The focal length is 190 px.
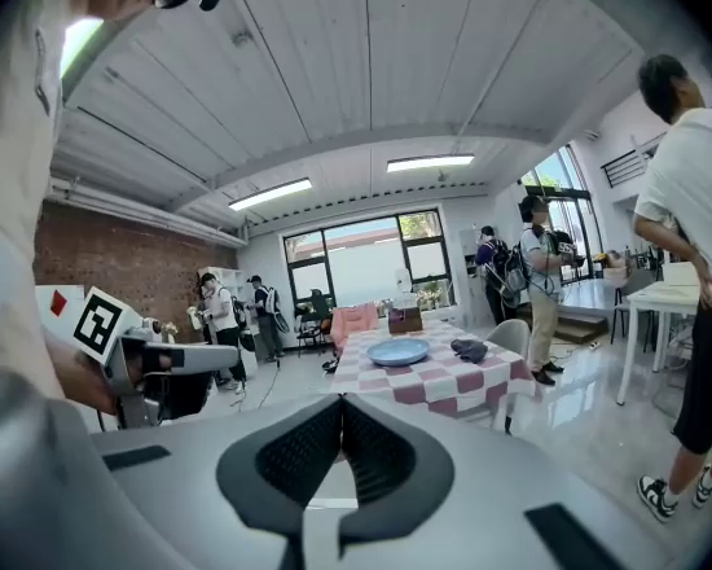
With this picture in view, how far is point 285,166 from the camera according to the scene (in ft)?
6.99

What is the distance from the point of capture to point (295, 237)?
4.41m

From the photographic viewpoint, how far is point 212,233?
2986 millimetres

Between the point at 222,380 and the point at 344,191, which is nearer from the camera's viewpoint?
the point at 222,380

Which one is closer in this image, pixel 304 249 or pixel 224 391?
pixel 224 391

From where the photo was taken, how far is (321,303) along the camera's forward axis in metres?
3.67

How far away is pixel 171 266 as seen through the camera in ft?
7.64

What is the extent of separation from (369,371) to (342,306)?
3.69 meters

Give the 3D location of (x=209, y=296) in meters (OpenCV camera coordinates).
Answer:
(-2.124, 0.134, 2.402)

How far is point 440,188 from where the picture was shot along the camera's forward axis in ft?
12.74

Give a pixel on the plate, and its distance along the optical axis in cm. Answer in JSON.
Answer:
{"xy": [400, 351], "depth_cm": 77.2}

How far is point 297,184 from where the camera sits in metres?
2.32

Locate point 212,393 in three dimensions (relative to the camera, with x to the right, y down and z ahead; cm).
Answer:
(-196.4, 147.3, 206.4)

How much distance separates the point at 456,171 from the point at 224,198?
162.31 inches

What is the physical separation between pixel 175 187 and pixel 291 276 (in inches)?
114.09

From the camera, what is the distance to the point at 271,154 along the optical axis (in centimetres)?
208.8

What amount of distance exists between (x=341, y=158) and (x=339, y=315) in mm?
2280

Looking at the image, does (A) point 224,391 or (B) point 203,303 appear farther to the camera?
(B) point 203,303
